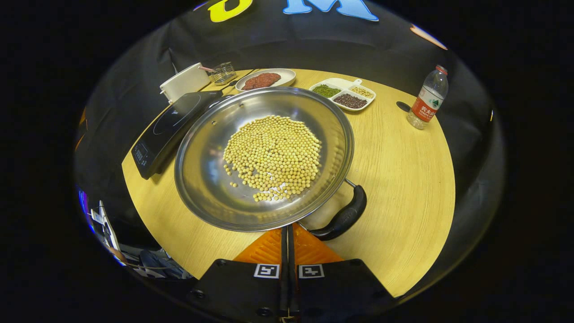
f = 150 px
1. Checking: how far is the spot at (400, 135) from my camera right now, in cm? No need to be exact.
25cm
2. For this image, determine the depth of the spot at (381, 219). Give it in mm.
173mm
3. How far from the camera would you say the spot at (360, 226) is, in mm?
176mm
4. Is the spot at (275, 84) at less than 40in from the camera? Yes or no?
yes
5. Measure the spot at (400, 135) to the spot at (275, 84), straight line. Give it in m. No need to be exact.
0.42m
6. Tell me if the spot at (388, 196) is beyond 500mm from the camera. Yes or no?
no
